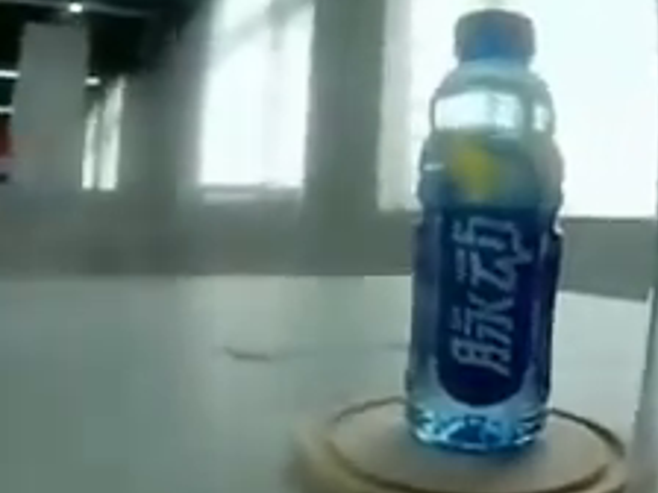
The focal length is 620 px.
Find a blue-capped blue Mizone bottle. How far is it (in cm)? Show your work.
Location: (486, 242)
Endpoints: (414, 227), (558, 236)
Apparent span = √((558 − 414)² + (236 − 227)²) = 144 px
Real span ≈ 6.6 cm
Depth = focal length × real span / apparent span = 620 × 6.6 / 144 = 28.4 cm
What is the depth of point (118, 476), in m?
0.257
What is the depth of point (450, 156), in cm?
27.3
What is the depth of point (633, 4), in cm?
158.2
